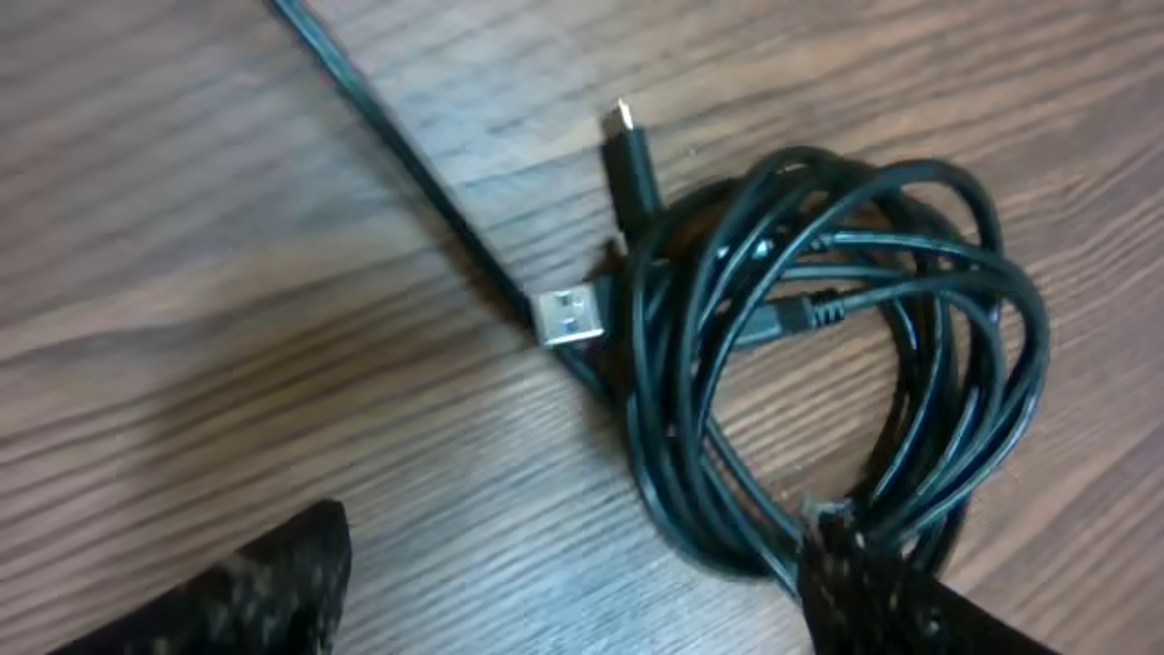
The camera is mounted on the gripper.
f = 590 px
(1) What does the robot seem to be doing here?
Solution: It seems to be handling a bundle of dark cables on a wooden surface.
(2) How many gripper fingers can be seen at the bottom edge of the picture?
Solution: Two gripper fingers can be seen there.
(3) I need the width of the flat silver plug at column 568, row 313. (in mm) Answer in a sentence.
Solution: The real width of the flat silver plug at column 568, row 313 is roughly 14 mm.
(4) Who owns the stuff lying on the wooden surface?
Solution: I can't tell from the photo who owns it.
